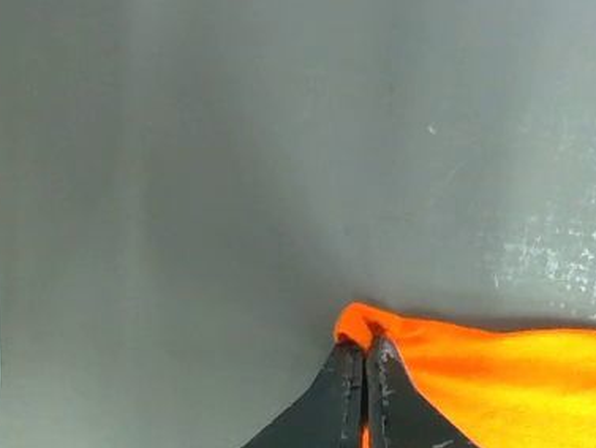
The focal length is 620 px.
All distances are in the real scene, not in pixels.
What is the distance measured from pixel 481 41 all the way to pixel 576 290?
0.06 meters

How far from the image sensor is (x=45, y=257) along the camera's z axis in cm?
14.9

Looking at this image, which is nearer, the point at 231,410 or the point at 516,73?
the point at 516,73

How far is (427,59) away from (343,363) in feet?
0.22

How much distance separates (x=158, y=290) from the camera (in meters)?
0.15

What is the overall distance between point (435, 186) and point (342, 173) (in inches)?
0.84

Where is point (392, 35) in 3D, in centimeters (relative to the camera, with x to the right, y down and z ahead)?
(2.0, -3.9, 13.2)

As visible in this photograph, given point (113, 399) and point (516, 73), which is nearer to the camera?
point (516, 73)

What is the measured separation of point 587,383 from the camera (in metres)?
0.15

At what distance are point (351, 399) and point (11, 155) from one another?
0.09 meters

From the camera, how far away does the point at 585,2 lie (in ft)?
0.42

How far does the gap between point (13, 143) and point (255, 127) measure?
0.05 metres

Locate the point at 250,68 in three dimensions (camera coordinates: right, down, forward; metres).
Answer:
(-0.010, -0.033, 0.136)

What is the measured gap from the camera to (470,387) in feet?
0.48

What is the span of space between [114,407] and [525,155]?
0.385ft

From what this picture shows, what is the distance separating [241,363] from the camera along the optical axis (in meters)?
0.15

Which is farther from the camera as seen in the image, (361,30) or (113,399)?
(113,399)

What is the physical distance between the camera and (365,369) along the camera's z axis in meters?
0.12

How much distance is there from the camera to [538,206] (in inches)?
5.45

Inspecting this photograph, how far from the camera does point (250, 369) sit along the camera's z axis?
15.3 centimetres

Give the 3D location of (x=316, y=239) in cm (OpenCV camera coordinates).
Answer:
(0.5, 0.4, 14.4)
